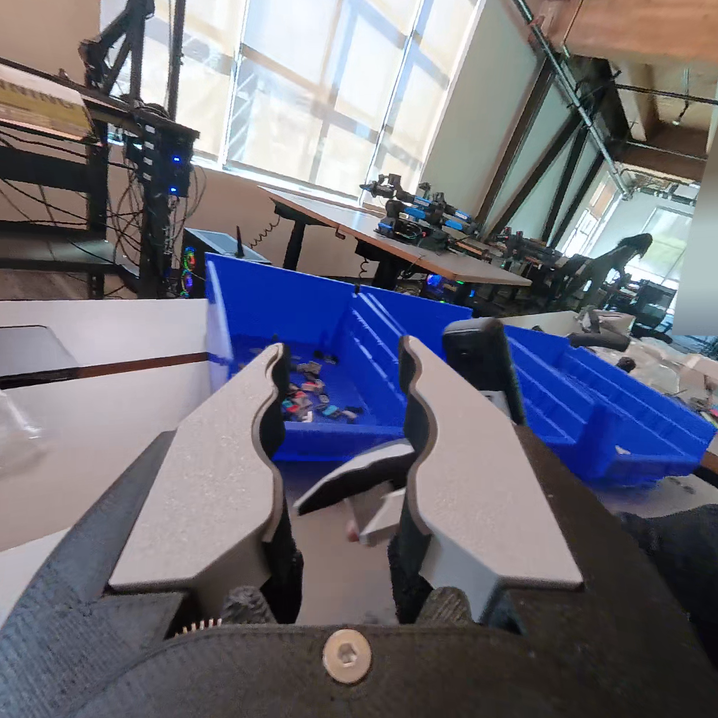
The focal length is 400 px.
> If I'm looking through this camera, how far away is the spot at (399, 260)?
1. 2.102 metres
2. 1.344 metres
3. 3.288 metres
1
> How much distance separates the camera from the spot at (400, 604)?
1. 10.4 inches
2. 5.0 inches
1
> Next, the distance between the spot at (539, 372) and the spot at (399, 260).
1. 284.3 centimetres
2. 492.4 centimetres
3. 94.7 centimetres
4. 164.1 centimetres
4
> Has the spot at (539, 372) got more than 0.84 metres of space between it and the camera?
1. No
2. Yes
1
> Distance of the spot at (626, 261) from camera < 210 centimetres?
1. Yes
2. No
2
